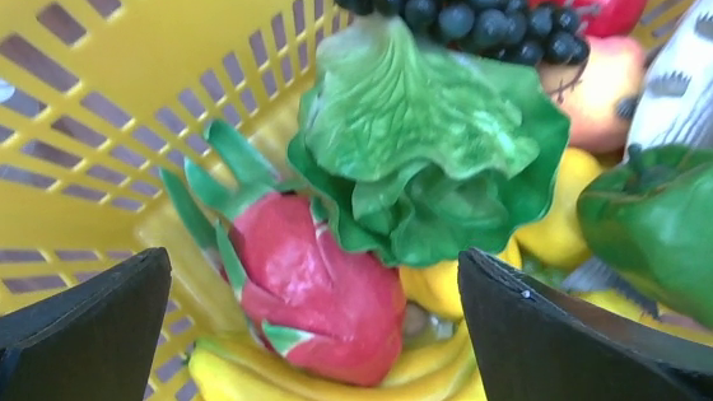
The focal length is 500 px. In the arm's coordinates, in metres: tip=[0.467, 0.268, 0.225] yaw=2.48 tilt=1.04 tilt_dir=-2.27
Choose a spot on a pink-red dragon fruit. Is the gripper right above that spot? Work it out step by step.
Pink-red dragon fruit: pixel (324, 304)
Where the gripper would land: (299, 267)
Error right in the picture ≈ 0.012 m
Error up in the picture ≈ -0.019 m
Picture right, in the arm's axes = (cos(yaw), sin(yaw)) = (cos(2.48), sin(2.48)) = (-0.789, 0.614)
Picture up, in the arm's axes = (-sin(yaw), cos(yaw)) = (-0.614, -0.789)
Move = error right * picture right + error up * picture up = 0.012 * (-0.789, 0.614) + (-0.019) * (-0.614, -0.789) = (0.002, 0.022) m
New position = tip + move = (0.467, 0.268) + (0.002, 0.022) = (0.469, 0.290) m
Distance to move = sqrt(0.002^2 + 0.022^2) = 0.022 m
Lined up (within 0.02 m)? 0.022 >= 0.02, so no
